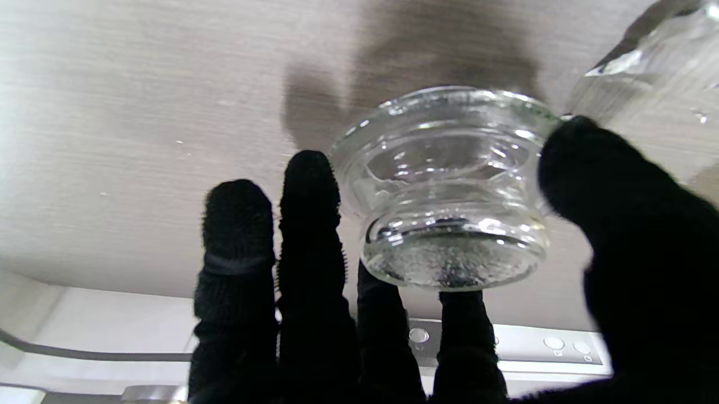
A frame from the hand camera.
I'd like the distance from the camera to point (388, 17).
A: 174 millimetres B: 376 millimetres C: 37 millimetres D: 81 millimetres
D

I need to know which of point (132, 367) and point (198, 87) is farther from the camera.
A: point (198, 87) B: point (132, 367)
B

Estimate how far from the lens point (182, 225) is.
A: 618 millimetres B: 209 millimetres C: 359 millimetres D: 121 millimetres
B

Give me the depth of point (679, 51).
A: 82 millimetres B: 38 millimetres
A

